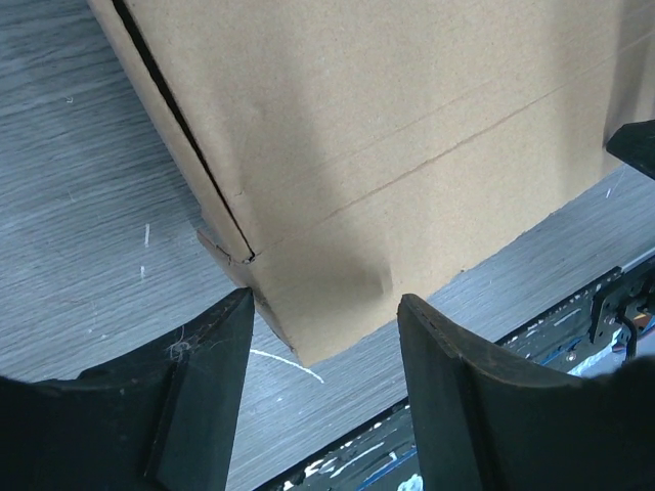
Along the tool axis, the cardboard seen at (364, 145) sits beyond the tool tip by 1 inch.
The cardboard seen at (364, 145) is positioned to the gripper's right.
